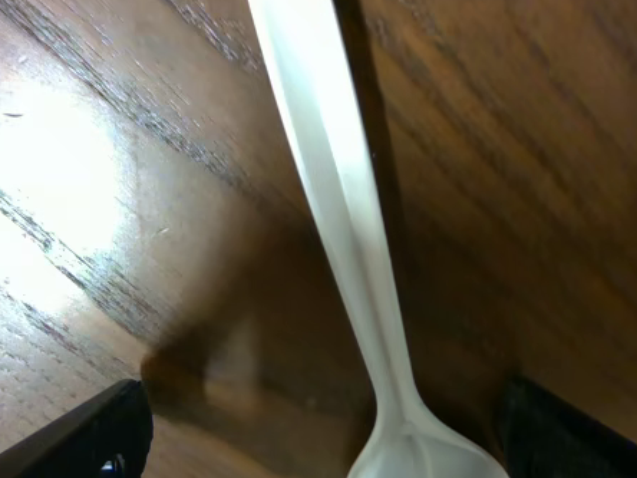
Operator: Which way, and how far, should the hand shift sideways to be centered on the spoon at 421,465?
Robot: right by 2.3 cm
